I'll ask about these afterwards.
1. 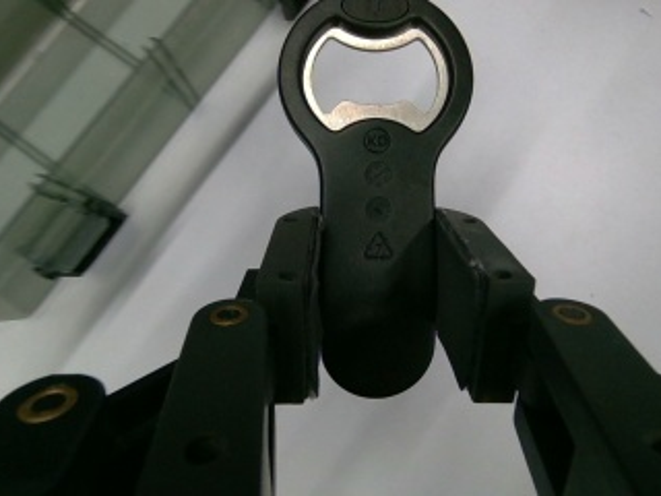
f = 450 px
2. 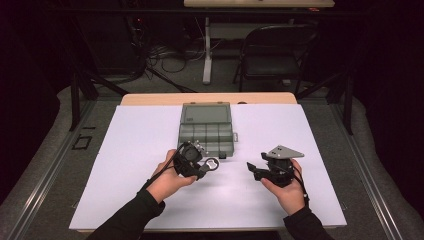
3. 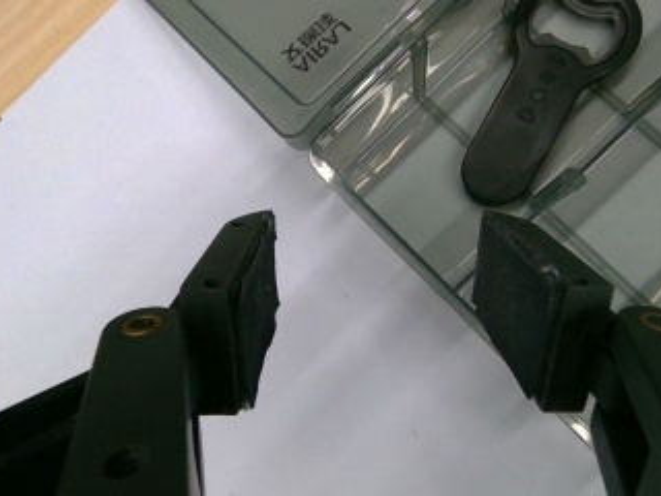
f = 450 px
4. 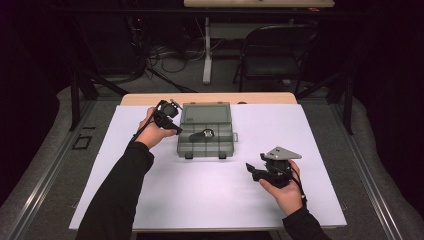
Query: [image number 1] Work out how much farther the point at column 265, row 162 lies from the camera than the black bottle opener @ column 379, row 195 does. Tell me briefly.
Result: Estimated 0.071 m.
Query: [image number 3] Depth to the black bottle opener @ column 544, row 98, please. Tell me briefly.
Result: 0.158 m or so.
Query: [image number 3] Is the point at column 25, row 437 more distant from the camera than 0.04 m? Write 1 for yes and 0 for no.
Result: 1
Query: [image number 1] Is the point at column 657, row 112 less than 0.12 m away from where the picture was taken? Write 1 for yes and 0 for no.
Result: 0
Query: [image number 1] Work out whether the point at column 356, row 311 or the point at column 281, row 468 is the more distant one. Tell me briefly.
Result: The point at column 281, row 468 is the more distant one.
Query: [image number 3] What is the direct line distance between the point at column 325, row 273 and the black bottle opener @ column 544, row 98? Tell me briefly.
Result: Estimated: 0.104 m.
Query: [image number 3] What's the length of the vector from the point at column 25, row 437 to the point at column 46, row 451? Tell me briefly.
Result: My estimate is 0.004 m.
